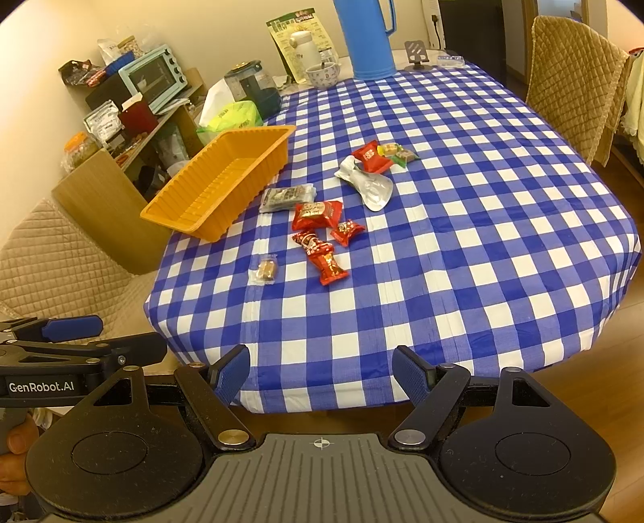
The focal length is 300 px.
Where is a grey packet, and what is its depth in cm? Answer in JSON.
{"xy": [287, 197], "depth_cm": 44.3}
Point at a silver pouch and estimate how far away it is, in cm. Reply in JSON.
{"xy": [368, 185], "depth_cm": 41.0}
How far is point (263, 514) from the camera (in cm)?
3.7
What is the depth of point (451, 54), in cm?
75.7
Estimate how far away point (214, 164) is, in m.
0.58
